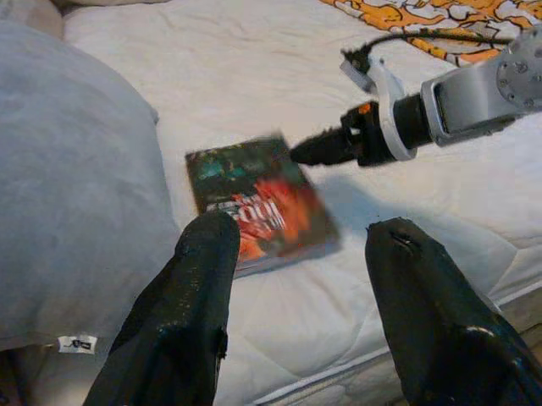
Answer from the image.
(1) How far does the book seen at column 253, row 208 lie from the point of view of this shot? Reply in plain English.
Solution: 413 mm from the camera.
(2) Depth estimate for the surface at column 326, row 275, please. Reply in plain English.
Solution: Around 371 mm.
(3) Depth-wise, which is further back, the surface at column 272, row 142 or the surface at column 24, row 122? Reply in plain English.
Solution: My answer is the surface at column 272, row 142.
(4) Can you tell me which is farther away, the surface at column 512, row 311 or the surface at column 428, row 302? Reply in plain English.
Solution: That would be the surface at column 512, row 311.
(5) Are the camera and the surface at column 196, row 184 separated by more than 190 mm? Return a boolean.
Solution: True
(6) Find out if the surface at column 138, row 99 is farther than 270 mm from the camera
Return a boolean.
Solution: True
